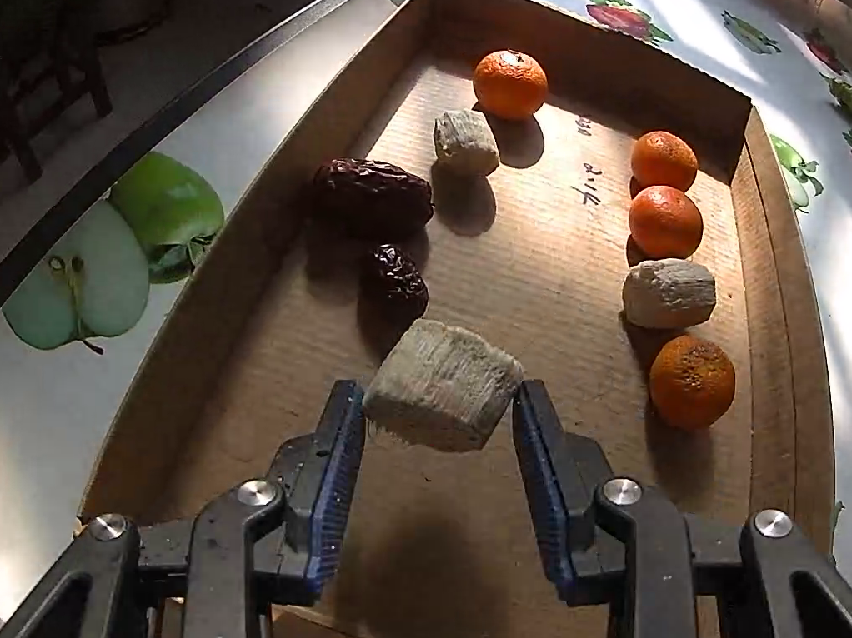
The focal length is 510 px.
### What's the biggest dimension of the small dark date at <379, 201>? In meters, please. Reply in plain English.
Physically, the small dark date at <379, 201> is about 0.044 meters in length.

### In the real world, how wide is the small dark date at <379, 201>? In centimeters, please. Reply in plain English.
A grasp on the small dark date at <379, 201> requires a jaw opening of about 2.7 centimeters.

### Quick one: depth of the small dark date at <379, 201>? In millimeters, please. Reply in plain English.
The range from the camera to the small dark date at <379, 201> is 173 millimeters.

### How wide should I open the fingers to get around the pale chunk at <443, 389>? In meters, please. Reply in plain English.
The physical width of the pale chunk at <443, 389> comes out to 0.028 meters.

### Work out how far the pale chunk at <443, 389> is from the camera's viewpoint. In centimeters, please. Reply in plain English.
From the lens, the pale chunk at <443, 389> is about 10.5 centimeters away.

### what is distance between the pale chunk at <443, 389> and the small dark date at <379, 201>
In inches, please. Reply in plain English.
distance from the pale chunk at <443, 389> to the small dark date at <379, 201> is roughly 3.4 inches

